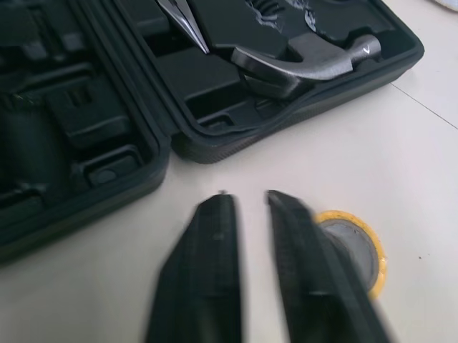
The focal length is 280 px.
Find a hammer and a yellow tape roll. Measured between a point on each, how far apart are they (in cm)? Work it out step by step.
Hammer: at (300, 64), depth: about 16.4 cm
Yellow tape roll: at (354, 244), depth: about 14.2 cm
Offset in the image plane: about 10.2 cm
Depth offset = 16.4 - 14.2 = 2.2 cm
Straight-line distance = sqrt(offset in the image plane^2 + depth offset^2) = sqrt(10.2^2 + 2.2^2) = 10.4 cm
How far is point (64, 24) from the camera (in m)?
0.15
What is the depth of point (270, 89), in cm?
16.5
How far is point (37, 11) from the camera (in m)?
0.15
